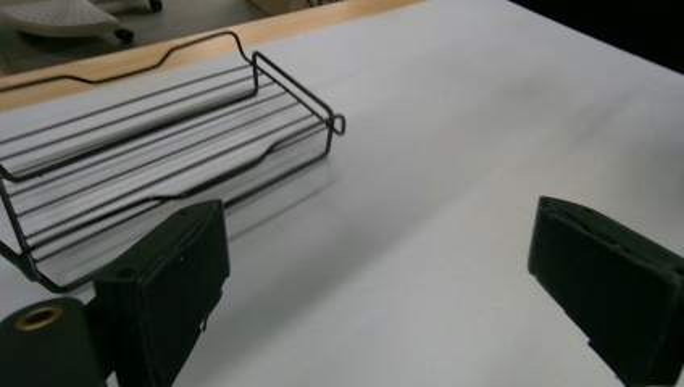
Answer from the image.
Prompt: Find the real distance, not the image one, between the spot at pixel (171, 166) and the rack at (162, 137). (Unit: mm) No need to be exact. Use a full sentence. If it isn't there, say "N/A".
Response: The distance from the spot at pixel (171, 166) to the rack at (162, 137) is 36 mm.

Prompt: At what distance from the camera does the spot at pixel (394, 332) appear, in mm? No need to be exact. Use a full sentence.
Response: Relative to the camera, the spot at pixel (394, 332) sits at a depth of 196 mm.

